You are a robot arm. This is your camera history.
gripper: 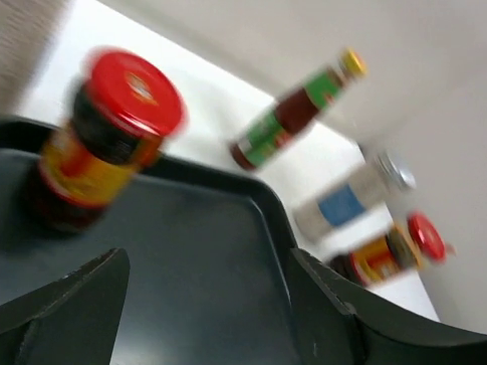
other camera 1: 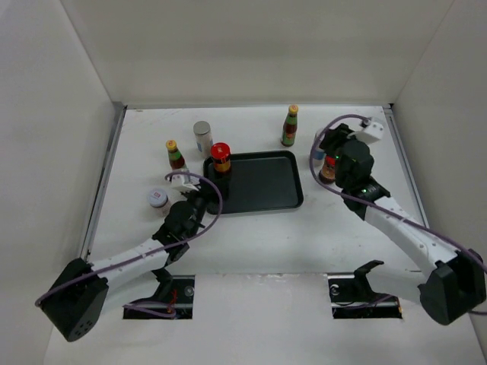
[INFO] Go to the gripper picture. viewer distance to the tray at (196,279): 0.373 m
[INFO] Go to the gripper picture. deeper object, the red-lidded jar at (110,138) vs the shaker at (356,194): the shaker
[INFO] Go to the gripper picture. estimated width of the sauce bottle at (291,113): 0.047 m
